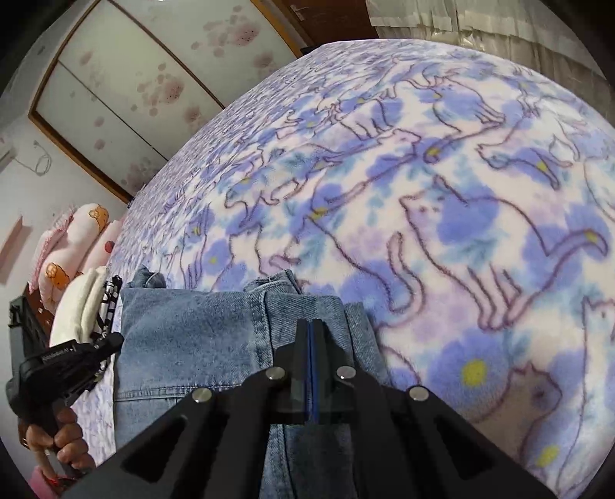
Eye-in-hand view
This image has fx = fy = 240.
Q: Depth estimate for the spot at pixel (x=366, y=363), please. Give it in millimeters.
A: Around 107 mm.
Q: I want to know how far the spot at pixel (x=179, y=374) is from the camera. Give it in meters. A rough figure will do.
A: Approximately 0.14 m.
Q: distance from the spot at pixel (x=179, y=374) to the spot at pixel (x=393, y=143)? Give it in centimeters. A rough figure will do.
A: I'd say 26 cm.
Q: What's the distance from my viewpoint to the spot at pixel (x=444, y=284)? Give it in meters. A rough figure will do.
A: 0.11 m, roughly.
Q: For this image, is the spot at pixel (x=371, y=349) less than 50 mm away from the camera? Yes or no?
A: no
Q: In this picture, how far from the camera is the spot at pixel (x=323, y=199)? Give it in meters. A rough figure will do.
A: 0.20 m.
